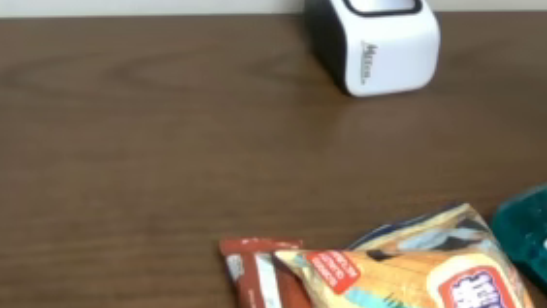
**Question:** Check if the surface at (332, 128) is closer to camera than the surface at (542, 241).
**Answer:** No.

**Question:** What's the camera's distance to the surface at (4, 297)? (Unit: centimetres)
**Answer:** 34.1 centimetres.

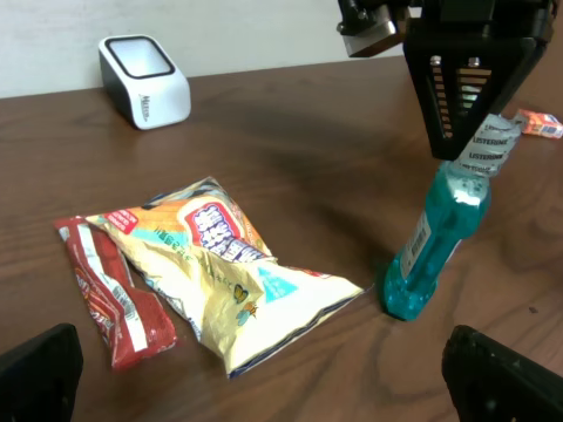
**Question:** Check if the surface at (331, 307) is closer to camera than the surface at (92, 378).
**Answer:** No.

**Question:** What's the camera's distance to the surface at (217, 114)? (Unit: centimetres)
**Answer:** 58.3 centimetres.

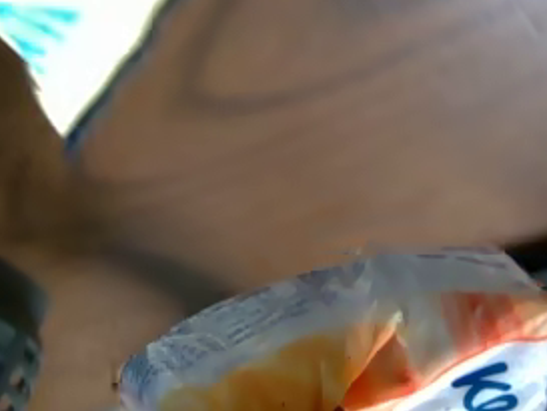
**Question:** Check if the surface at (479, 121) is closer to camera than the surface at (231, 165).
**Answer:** Yes.

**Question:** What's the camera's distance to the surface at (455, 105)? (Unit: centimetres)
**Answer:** 27.6 centimetres.

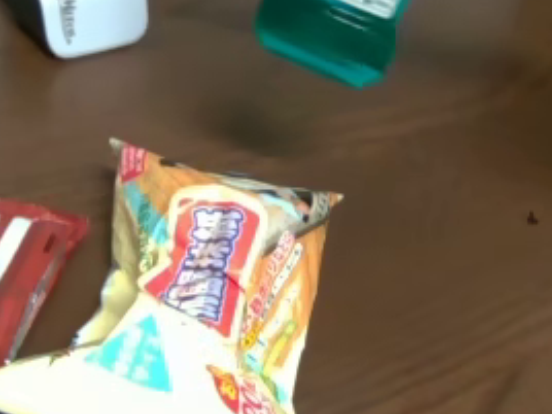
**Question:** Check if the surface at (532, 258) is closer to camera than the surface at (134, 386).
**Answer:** No.

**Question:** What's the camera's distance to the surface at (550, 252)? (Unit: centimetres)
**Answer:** 42.6 centimetres.

